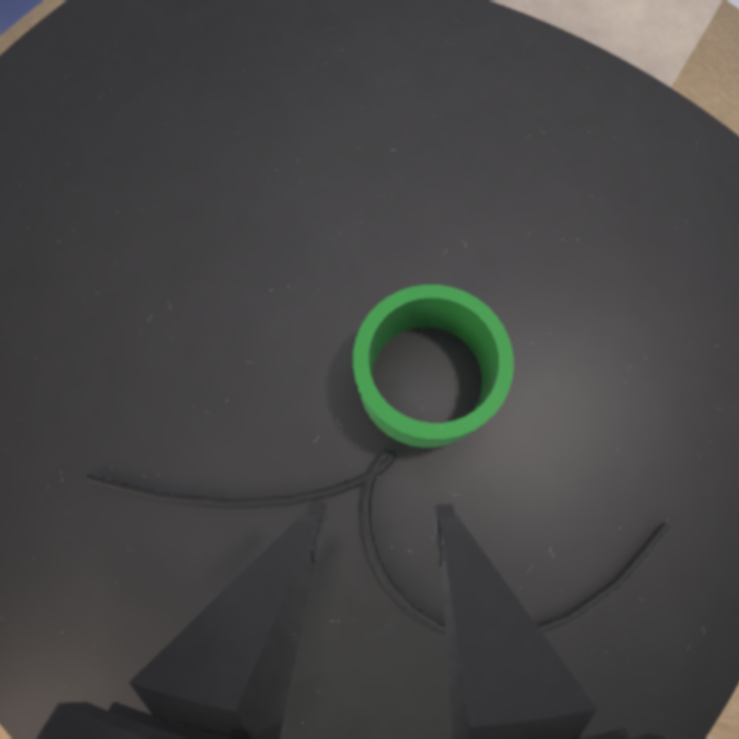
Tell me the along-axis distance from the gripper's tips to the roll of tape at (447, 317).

Looks like 15.0 cm.

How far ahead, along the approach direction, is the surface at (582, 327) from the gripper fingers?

Something like 17.6 cm.

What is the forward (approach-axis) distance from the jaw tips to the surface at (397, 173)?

Something like 24.2 cm.

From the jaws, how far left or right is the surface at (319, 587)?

Should be 4.8 cm to the left.

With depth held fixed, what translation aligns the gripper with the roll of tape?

3.5 cm to the right and 4.8 cm up, then it's aligned.

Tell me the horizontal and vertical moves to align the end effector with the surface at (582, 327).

14.3 cm to the right and 3.9 cm up.

